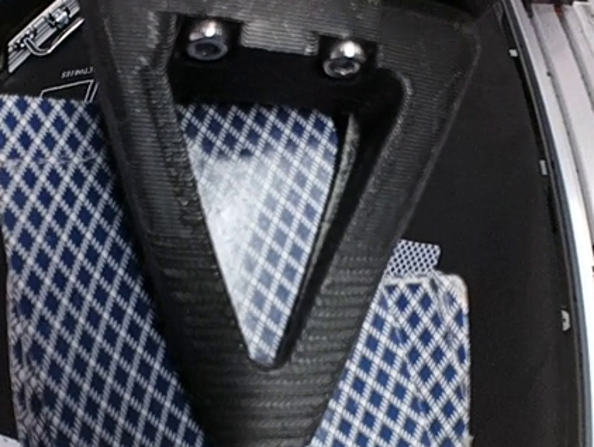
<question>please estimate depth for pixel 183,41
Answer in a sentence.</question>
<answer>The estimated depth of pixel 183,41 from the camera is 6.5 cm.</answer>
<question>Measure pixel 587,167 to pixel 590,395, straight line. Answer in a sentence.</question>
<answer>The segment joining pixel 587,167 and pixel 590,395 has a length of 15.8 cm.</answer>
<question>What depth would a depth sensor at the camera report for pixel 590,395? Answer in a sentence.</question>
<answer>Pixel 590,395 appears at a camera distance of 23.9 cm.</answer>
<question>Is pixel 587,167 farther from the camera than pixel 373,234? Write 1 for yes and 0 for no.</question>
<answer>1</answer>
